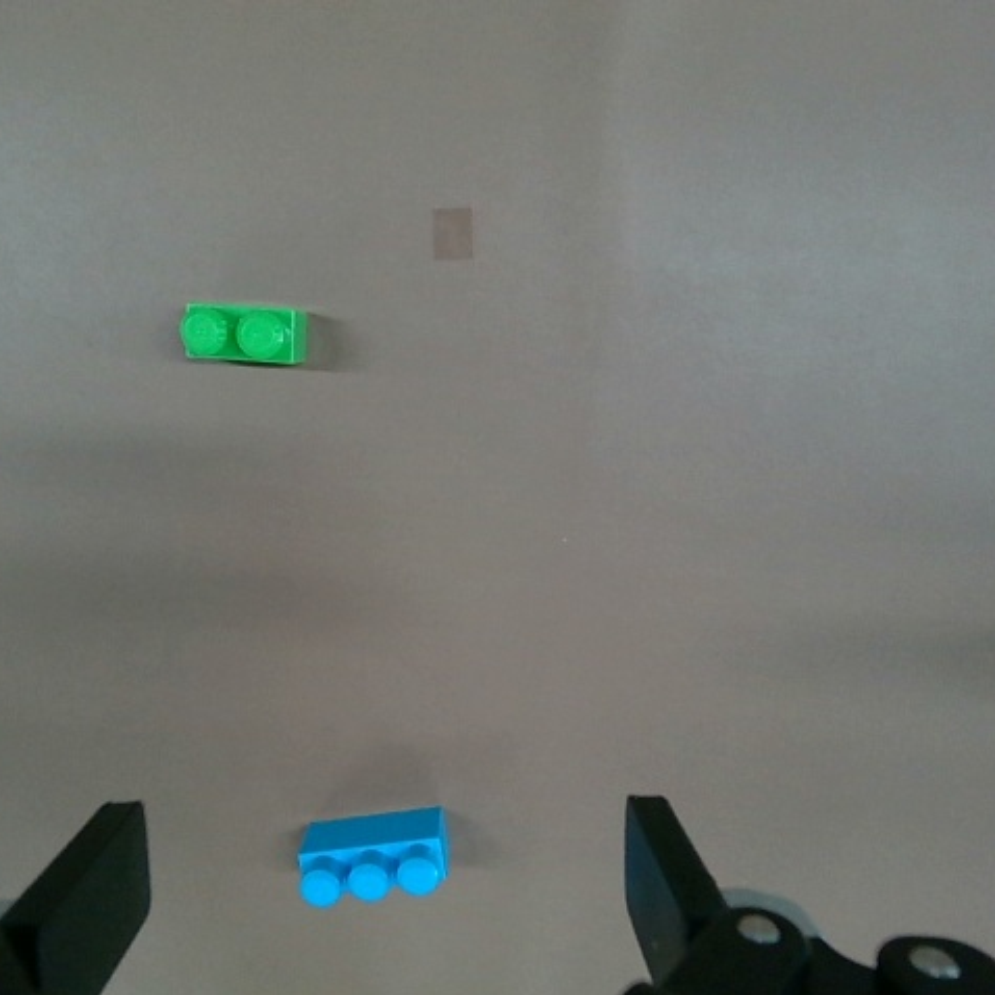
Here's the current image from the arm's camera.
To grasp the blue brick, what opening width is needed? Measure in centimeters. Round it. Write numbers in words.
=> six centimetres
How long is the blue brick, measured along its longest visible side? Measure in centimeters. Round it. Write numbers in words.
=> ten centimetres
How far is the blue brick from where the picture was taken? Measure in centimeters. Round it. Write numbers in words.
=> fifty-two centimetres
